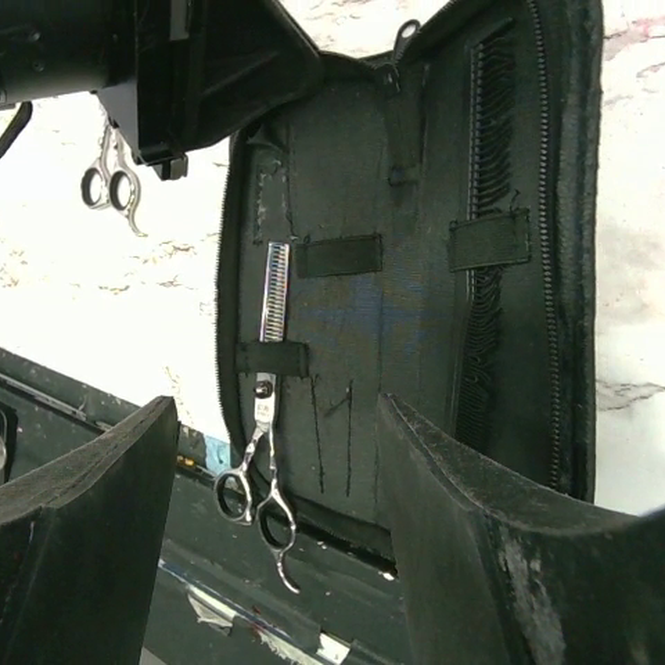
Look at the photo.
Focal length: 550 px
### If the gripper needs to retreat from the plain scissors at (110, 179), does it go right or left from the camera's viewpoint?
right

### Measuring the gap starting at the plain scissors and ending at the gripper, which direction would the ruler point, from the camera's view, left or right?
right

